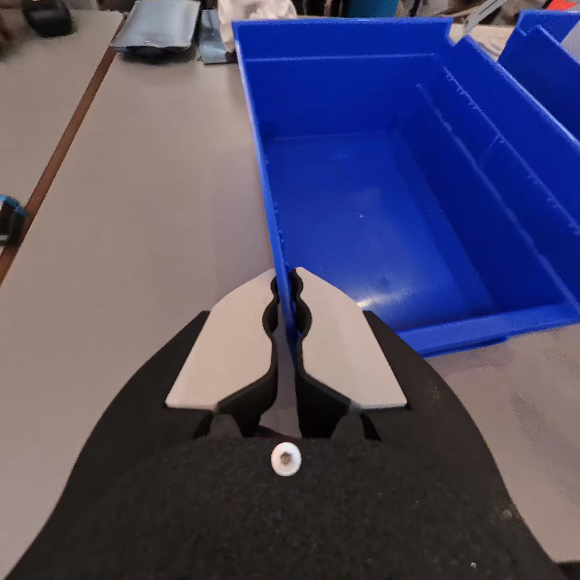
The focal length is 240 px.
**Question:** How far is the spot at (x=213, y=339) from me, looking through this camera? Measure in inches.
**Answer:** About 3.2 in

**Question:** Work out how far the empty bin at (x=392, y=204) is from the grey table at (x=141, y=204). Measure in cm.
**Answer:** About 26.7 cm

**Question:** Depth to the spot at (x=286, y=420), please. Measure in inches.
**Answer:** About 6.9 in

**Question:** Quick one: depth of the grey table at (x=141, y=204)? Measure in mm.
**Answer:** About 254 mm

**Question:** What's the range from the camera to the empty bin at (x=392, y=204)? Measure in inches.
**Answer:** About 10.5 in

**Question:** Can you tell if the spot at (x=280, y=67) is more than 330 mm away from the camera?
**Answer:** No

